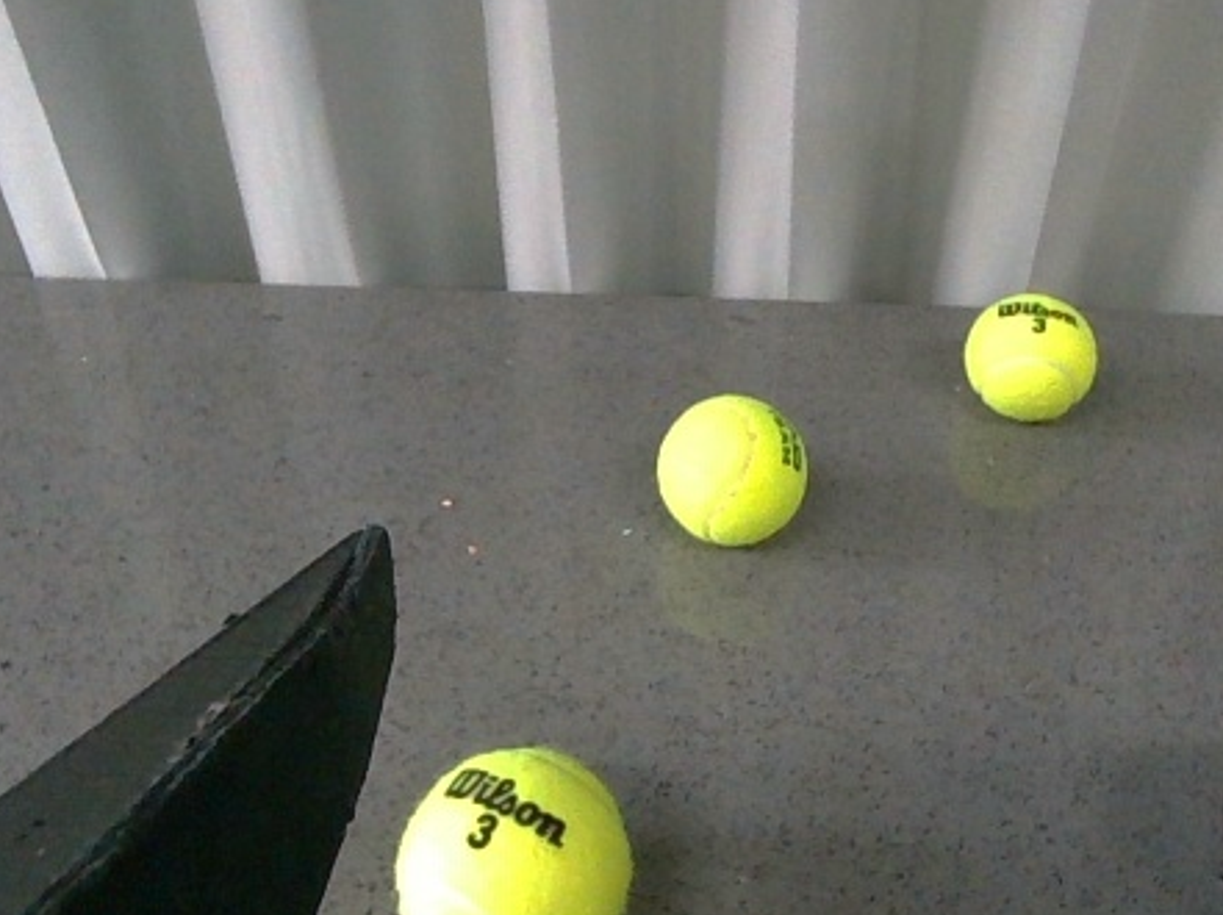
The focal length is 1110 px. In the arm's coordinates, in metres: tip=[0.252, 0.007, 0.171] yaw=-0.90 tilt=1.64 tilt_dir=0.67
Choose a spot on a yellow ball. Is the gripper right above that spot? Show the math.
Yellow ball: pixel (511, 869)
Where the gripper would land: below the image
Error right in the image: about -0.064 m
Error up in the image: about 0.125 m
Image right, in the arm's axes = (cos(yaw), sin(yaw)) = (cos(-0.90), sin(-0.90)) = (0.622, -0.783)
Image up, in the arm's axes = (-sin(yaw), cos(yaw)) = (0.783, 0.622)
Move = error right * image right + error up * image up = -0.064 * (0.622, -0.783) + 0.125 * (0.783, 0.622) = (0.058, 0.128) m
New position = tip + move = (0.252, 0.007) + (0.058, 0.128) = (0.310, 0.135) m
Length of the move = sqrt(0.058^2 + 0.128^2) = 0.141 m
Lined up (within 0.02 m)? 0.141 >= 0.02, so no
